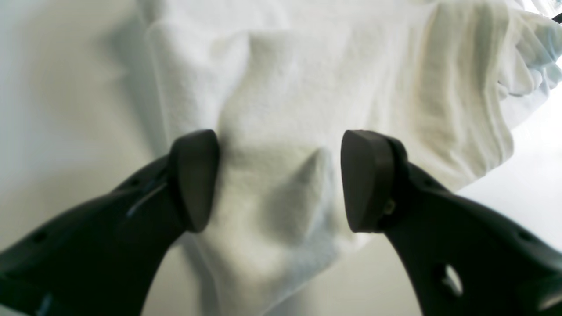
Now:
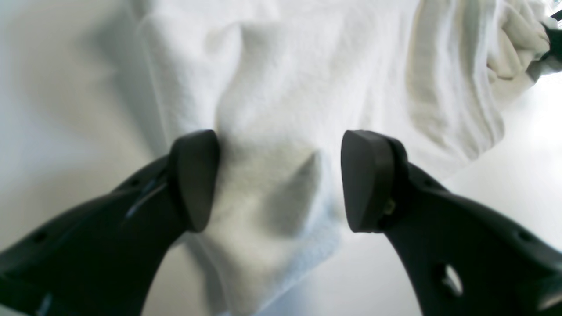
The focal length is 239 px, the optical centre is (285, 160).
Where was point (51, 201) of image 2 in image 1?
[51, 201]
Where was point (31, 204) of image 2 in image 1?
[32, 202]
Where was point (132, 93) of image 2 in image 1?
[139, 96]
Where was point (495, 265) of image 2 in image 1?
on the gripper
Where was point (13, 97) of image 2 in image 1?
[21, 95]
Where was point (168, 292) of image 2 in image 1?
[164, 298]
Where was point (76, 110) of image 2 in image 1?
[83, 110]
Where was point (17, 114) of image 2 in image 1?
[24, 112]
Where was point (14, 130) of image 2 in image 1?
[20, 128]
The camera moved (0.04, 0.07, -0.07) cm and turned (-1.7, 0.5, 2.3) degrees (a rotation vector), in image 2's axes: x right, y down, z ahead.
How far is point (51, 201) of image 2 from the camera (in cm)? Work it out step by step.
In image 1: (51, 201)
Lens distortion: small
With the camera's turn undone = (51, 201) rotated by (1.7, -0.5, -2.3) degrees = (50, 203)
Disparity in y = 203 - 201 = 2 px, too small to triangulate
Depth ≈ 9.2 cm
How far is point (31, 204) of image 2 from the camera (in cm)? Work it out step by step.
In image 1: (32, 202)
Lens distortion: too large to triangulate
Depth ≈ 9.0 cm
